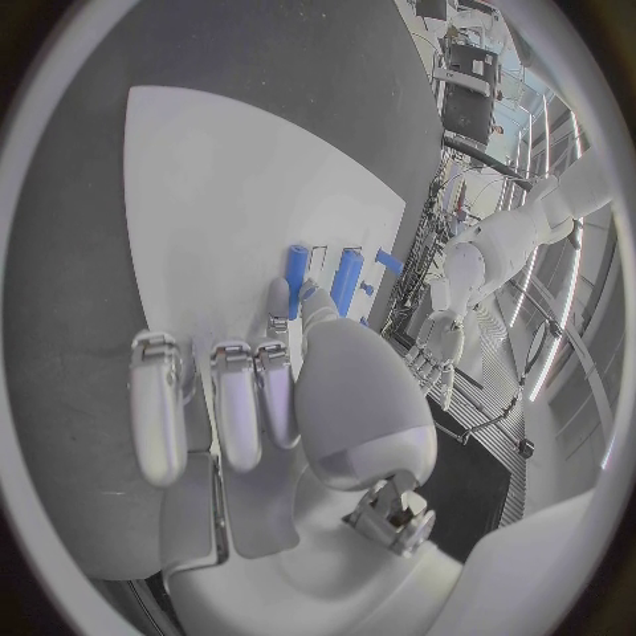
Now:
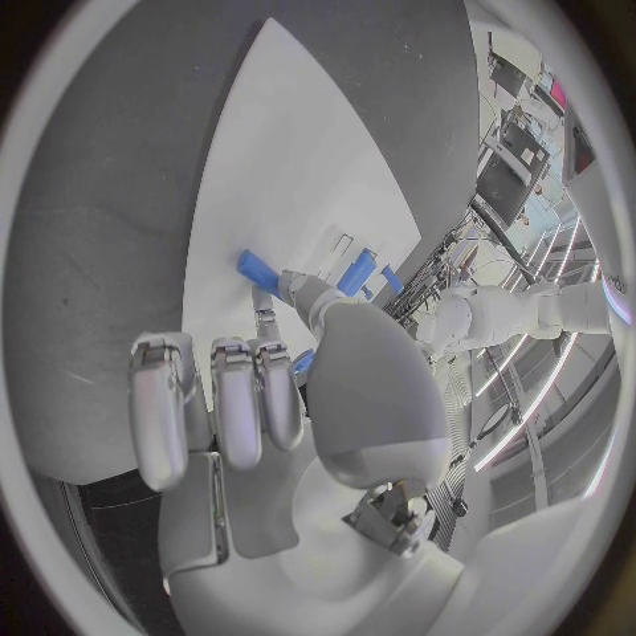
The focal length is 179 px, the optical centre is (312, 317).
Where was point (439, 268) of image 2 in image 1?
[434, 222]
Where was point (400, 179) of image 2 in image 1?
[358, 156]
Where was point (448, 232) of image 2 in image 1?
[431, 182]
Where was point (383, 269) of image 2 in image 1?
[376, 256]
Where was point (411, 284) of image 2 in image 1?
[412, 253]
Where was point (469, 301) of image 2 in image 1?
[476, 242]
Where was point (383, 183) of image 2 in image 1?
[340, 170]
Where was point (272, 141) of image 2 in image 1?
[191, 201]
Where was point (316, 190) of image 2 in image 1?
[263, 220]
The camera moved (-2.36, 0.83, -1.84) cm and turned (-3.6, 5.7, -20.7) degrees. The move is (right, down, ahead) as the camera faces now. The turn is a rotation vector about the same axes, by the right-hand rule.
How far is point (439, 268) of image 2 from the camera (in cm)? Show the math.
Same point in image 1: (434, 222)
Lens distortion: too large to triangulate
Depth by eye ≈ 63.0 cm
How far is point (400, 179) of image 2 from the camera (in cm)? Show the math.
Same point in image 1: (358, 156)
Lens distortion: too large to triangulate
Depth by eye ≈ 16.6 cm
